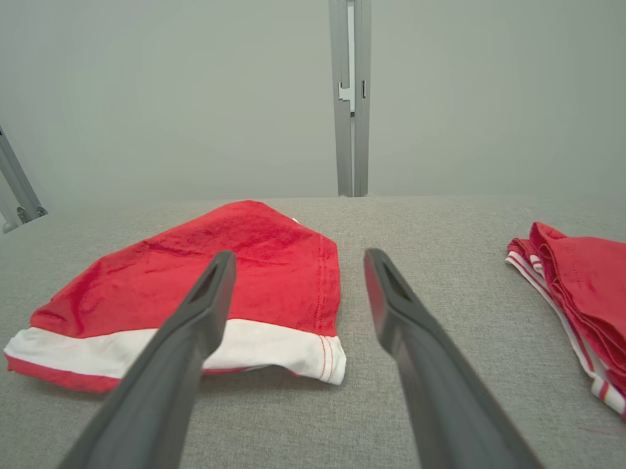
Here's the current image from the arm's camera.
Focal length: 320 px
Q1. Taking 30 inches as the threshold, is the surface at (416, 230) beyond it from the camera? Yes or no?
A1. No.

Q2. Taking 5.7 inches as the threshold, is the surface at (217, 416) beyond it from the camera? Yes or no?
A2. Yes.

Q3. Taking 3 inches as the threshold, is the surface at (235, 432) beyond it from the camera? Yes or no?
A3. Yes.

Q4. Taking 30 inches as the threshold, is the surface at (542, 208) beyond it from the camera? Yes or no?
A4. No.

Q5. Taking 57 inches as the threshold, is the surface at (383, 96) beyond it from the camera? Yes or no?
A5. No.

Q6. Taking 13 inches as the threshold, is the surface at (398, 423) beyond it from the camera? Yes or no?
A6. No.

